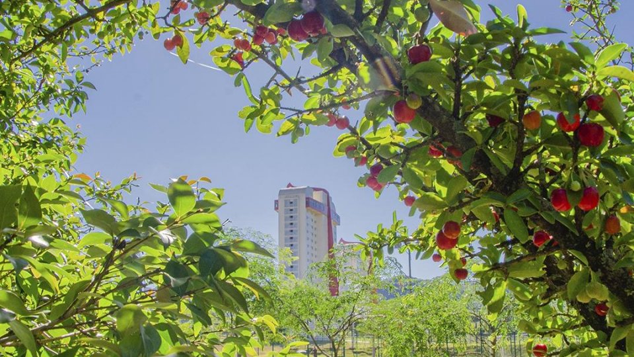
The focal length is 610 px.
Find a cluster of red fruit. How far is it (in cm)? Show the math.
Pixel: (306, 26)
Edge pixels: (288, 33), (324, 20)
Size in the image = √((324 - 288)² + (33 - 20)²) = 38 px
Physical size ≈ 5.0 cm
Depth = focal length × physical size / size in the image = 610 × 5.0 / 38 = 80.3 cm
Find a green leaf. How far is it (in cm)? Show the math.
Pixel: (28, 209)
Edge pixels: (28, 227), (29, 185)
Size in the image = √((29 - 28)² + (227 - 185)²) = 42 px
Physical size ≈ 4.2 cm
Depth = focal length × physical size / size in the image = 610 × 4.2 / 42 = 61.0 cm
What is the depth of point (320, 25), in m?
0.815
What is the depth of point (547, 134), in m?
0.823
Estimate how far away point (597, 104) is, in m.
0.753
